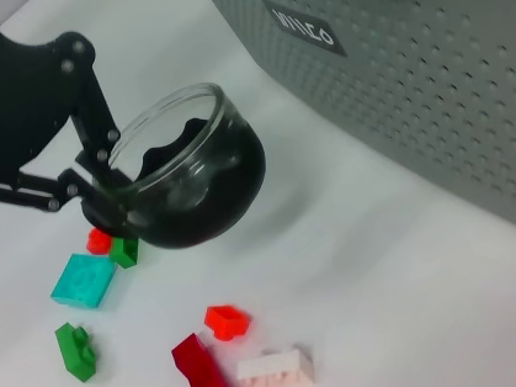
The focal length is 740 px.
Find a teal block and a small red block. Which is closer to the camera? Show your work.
Teal block: pixel (85, 279), depth ≈ 44.7 cm
Small red block: pixel (228, 322), depth ≈ 36.5 cm
Compare the depths: 36.5 < 44.7
Closer: small red block
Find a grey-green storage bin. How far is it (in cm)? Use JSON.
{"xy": [430, 53], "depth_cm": 26.1}
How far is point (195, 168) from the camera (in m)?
0.322
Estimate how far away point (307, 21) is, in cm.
32.7
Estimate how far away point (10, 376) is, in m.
0.445
